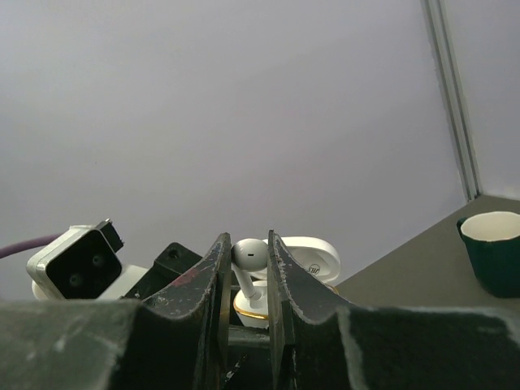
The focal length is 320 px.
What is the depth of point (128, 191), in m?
0.557
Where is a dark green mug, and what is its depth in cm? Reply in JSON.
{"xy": [490, 235], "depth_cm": 46.9}
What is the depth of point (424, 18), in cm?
68.7
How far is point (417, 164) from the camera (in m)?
0.747
